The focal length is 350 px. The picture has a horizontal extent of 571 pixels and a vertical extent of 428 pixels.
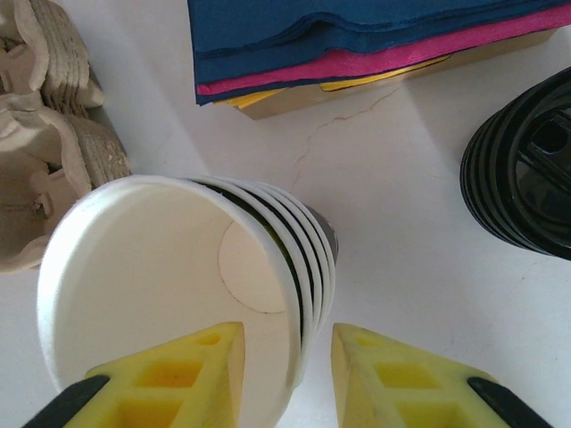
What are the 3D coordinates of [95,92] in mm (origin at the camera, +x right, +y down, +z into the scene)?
(-161, -104, 298)

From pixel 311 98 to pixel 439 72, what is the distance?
8.9 centimetres

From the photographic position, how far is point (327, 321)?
0.870ft

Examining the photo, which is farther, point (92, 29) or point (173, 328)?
point (92, 29)

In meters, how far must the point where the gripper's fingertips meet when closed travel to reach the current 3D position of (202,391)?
0.038

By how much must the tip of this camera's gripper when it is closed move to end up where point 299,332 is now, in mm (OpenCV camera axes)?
(3, 2, 10)

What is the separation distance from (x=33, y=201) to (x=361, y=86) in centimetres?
26.5

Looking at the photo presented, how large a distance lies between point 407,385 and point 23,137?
285mm

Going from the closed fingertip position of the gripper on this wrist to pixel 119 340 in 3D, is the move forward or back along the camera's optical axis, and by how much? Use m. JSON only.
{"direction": "forward", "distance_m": 0.045}

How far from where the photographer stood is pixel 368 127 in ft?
0.828

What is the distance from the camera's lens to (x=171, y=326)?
0.165 meters

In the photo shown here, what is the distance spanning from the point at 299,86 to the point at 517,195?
0.420ft

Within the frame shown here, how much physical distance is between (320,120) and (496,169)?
0.132 meters

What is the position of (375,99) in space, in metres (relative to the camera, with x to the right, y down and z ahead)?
(0.065, -0.082, 0.250)

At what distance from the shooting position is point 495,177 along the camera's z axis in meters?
0.162

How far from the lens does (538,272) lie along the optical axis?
226mm

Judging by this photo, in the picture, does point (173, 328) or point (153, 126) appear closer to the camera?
point (173, 328)

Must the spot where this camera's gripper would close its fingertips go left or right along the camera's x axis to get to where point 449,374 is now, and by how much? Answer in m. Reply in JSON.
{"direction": "right", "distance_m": 0.030}

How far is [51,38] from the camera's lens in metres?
0.247

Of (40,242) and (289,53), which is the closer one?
(289,53)

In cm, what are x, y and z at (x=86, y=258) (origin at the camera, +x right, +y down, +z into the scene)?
(-7.2, 1.6, 12.6)

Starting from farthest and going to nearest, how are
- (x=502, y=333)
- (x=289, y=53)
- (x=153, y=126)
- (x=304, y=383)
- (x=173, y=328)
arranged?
(x=153, y=126) > (x=304, y=383) > (x=502, y=333) > (x=289, y=53) > (x=173, y=328)

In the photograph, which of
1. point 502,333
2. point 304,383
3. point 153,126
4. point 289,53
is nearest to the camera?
point 289,53

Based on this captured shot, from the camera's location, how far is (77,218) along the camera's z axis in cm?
11.1

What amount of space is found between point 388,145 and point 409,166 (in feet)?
0.067

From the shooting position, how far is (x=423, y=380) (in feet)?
0.230

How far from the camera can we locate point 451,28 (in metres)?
0.176
